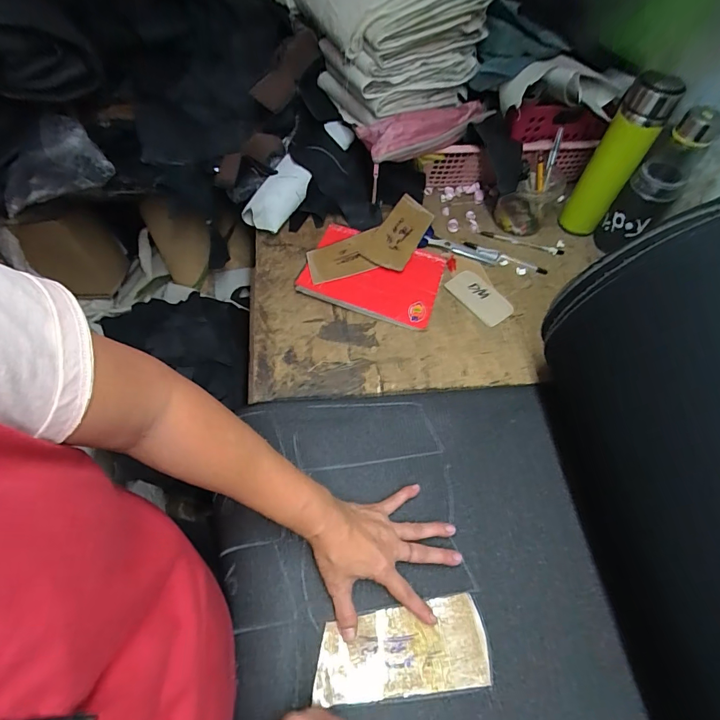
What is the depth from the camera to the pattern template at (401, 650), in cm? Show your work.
Edge pixels: (317, 664), (487, 639)
True size across the view: about 16.3 cm
Apparent size = sqrt((487 - 317)^2 + (664 - 639)^2) = 172 px
Focal length: about 410 px
Depth = focal length * true size / apparent size = 410 * 16.3 / 172 = 38.9 cm
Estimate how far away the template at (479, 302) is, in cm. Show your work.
Edge pixels: (455, 275), (505, 319)
True size across the view: about 10.0 cm
Apparent size = sqrt((505 - 455)^2 + (319 - 275)^2) = 67 px
Depth = focal length * true size / apparent size = 410 * 10.0 / 67 = 61.2 cm
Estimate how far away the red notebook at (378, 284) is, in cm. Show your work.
Edge pixels: (304, 264), (433, 304)
True size across the view: about 20.4 cm
Apparent size = sqrt((433 - 304)^2 + (304 - 264)^2) = 135 px
Depth = focal length * true size / apparent size = 410 * 20.4 / 135 = 62.0 cm
